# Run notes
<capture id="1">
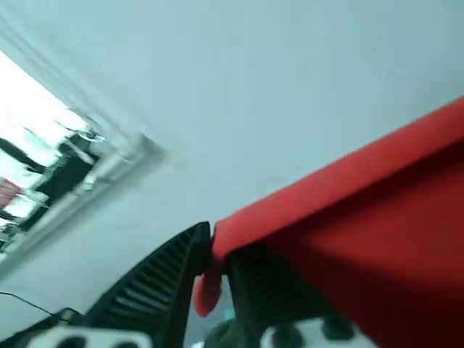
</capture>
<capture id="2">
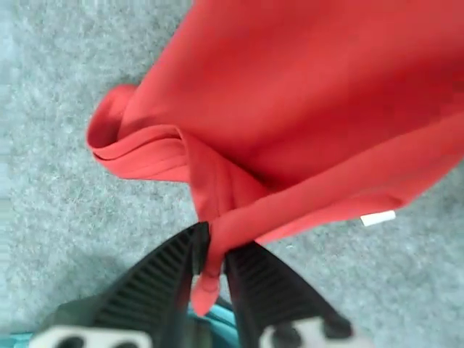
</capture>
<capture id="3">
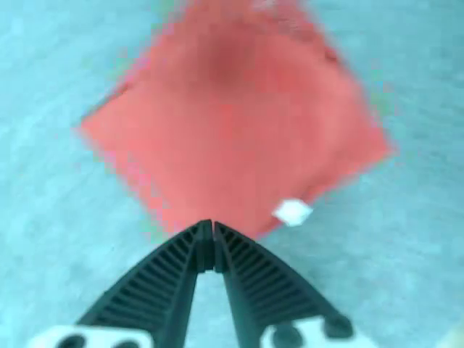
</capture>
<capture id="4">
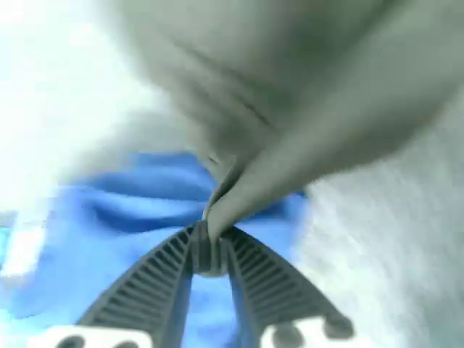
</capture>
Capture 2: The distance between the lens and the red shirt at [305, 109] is 0.15 m.
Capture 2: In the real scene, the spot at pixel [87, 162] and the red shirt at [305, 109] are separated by 0.13 m, point to point.
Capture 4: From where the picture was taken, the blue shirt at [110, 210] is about 0.22 m away.
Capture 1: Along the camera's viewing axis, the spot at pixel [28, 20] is 0.49 m out.
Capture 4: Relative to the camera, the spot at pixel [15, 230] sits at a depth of 0.26 m.
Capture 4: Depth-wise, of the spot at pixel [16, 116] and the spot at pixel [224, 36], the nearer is the spot at pixel [224, 36].
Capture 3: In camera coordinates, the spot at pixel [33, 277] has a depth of 0.27 m.
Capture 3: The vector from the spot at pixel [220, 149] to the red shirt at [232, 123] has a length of 0.02 m.
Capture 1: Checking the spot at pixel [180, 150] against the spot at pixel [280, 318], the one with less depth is the spot at pixel [280, 318].
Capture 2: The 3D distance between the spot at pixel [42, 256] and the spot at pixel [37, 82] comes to 0.12 m.
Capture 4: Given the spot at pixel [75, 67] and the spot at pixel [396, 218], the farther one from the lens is the spot at pixel [75, 67].
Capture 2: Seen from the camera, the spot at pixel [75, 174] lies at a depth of 0.20 m.
